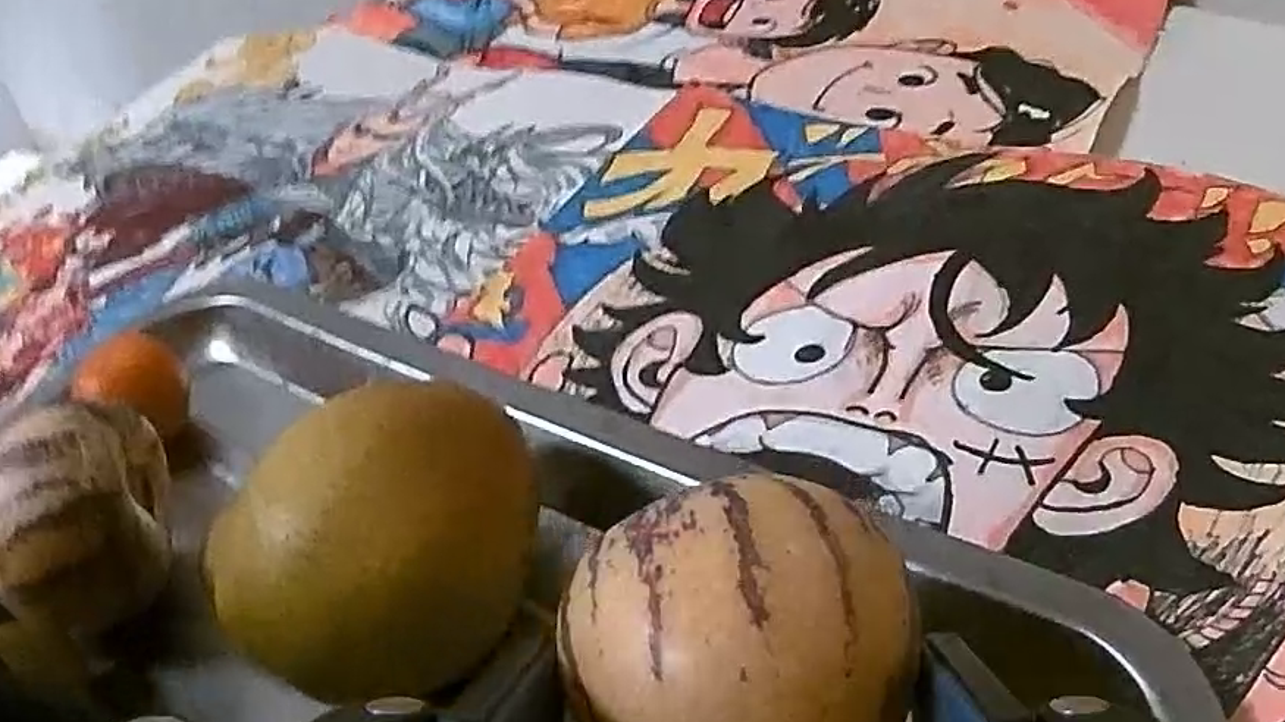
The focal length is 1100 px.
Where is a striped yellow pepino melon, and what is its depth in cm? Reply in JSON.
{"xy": [737, 640], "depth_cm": 12.5}
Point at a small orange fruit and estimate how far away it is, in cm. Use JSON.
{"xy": [134, 369], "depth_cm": 25.5}
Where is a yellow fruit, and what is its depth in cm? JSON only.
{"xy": [370, 553], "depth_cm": 17.0}
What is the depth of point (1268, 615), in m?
0.19
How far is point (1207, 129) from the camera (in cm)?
33.0
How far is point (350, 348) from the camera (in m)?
0.27
